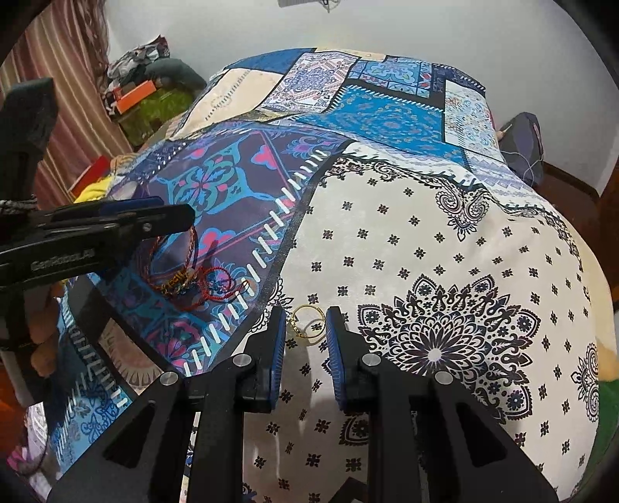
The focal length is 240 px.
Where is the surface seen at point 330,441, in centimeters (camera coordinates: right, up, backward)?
(1.2, -7.7, -7.7)

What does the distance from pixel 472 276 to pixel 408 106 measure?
16.78 inches

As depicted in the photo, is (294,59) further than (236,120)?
Yes

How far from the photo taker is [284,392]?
114mm

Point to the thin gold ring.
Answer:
(308,322)

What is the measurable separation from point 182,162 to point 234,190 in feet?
0.352

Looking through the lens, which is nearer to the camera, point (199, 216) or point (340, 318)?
point (340, 318)

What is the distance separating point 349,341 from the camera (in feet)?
0.293

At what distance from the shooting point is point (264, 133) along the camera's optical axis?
0.227m

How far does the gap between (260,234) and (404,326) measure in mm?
109

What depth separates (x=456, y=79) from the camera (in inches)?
14.35

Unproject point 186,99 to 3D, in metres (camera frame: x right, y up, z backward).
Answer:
(-0.835, 1.133, -1.306)

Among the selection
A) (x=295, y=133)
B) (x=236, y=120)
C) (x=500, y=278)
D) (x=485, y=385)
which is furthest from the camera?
(x=236, y=120)

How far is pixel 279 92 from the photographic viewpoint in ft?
1.549

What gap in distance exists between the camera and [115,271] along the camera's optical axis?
0.171 m

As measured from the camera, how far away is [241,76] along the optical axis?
488mm

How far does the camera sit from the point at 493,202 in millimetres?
131

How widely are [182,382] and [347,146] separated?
0.698 ft
